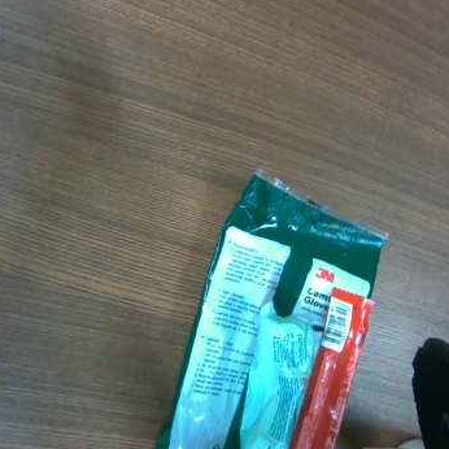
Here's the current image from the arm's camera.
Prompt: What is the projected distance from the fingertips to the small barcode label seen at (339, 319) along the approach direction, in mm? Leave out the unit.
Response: 150

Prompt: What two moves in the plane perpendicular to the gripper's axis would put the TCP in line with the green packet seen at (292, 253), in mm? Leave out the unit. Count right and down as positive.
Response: [+73, +90]

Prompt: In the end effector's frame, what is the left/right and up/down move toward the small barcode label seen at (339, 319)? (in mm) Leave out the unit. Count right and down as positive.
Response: [+96, +112]

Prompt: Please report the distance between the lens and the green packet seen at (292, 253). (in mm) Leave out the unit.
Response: 313

